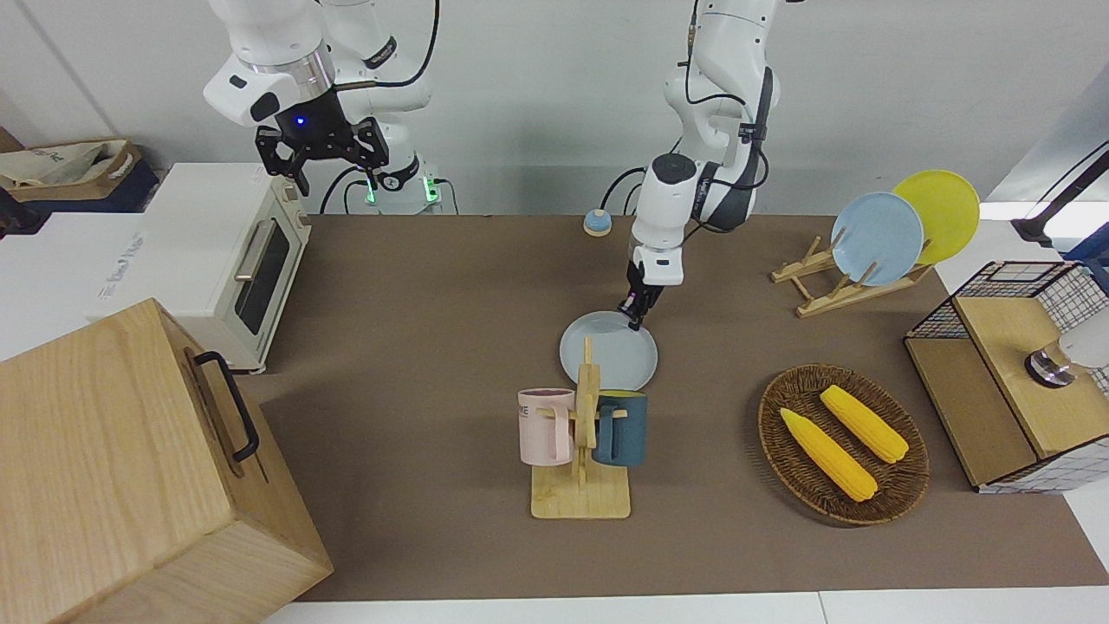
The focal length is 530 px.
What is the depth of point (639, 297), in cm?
96.8
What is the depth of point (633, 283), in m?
0.95
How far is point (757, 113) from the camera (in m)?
0.84
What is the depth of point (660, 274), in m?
0.87
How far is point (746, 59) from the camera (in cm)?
81.4
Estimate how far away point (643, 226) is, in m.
0.87
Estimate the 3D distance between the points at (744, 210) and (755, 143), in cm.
10.5
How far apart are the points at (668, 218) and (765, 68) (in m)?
0.28
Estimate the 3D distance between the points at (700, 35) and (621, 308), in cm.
46.3
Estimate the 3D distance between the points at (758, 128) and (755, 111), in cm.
2.7
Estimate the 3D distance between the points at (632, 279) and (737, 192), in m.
0.23
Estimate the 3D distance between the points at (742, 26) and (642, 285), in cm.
42.9
